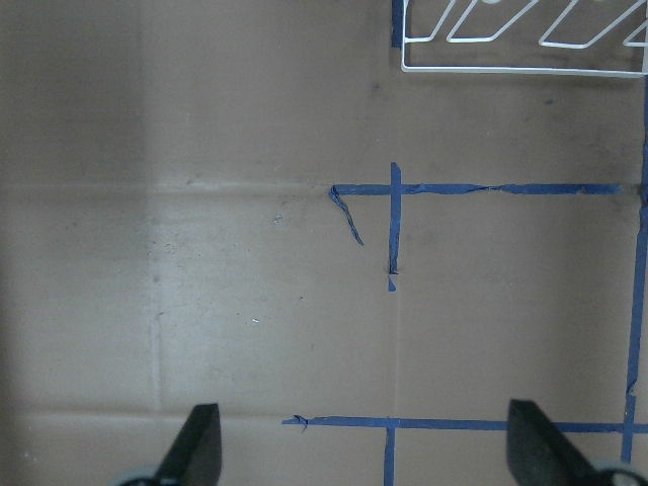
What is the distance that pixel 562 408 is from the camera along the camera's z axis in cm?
47.5

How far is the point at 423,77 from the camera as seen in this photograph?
45.1 centimetres

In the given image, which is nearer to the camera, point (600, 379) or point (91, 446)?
point (600, 379)

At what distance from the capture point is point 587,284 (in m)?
0.461

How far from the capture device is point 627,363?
46.6 cm

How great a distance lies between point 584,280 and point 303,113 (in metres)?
0.321

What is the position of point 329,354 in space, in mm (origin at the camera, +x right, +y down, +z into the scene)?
(3, 115, 483)

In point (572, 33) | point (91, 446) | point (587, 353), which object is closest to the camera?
point (572, 33)

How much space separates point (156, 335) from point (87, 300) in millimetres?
81

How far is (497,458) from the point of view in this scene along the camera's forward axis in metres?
0.484

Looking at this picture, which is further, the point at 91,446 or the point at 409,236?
the point at 91,446

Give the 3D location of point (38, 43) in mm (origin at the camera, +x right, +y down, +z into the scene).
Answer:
(-288, -201, 469)

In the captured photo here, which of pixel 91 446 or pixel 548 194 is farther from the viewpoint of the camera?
pixel 91 446

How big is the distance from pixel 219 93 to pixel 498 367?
0.390 metres

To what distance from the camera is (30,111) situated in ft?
1.564

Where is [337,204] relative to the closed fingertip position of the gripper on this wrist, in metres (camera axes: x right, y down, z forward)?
(0.000, -0.096, 0.308)

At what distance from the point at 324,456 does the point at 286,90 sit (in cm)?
37.6

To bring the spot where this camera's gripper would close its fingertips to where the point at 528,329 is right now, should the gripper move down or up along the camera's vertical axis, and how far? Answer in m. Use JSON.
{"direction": "down", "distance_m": 0.029}

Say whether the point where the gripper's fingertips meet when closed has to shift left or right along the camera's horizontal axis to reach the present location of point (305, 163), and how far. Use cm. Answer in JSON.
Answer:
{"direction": "left", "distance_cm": 3.2}

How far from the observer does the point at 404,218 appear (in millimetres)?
465

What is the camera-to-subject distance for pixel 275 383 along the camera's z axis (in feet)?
1.607

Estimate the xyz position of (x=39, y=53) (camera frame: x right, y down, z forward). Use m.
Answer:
(-0.287, -0.191, 0.470)

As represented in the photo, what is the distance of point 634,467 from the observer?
18.71 inches

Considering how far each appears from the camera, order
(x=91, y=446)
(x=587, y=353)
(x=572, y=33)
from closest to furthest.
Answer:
1. (x=572, y=33)
2. (x=587, y=353)
3. (x=91, y=446)

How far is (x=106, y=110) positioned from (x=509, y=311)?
0.450m

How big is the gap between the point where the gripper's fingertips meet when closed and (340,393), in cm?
34.1

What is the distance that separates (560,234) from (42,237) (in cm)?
52.5
